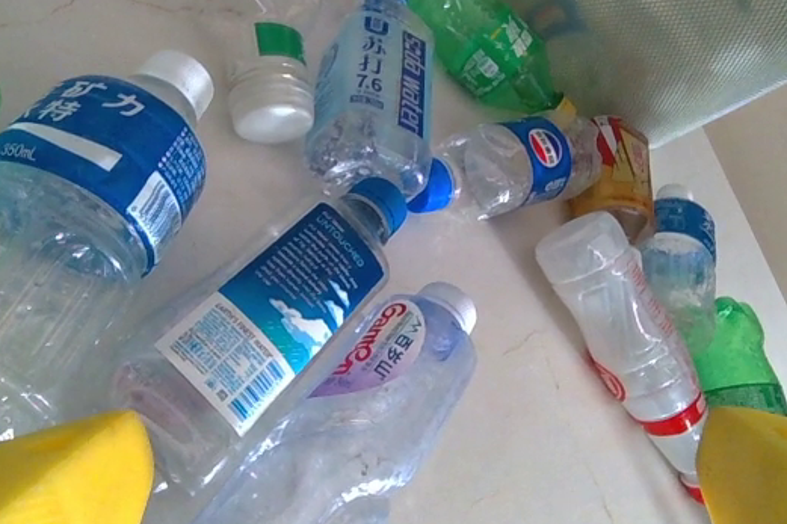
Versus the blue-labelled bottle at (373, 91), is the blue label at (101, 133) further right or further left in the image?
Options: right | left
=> left
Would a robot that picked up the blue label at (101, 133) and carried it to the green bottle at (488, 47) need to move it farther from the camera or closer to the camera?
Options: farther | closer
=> farther
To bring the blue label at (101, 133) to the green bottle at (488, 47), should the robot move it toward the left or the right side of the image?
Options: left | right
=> right
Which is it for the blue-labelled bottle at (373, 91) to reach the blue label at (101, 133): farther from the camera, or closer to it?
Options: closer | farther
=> closer
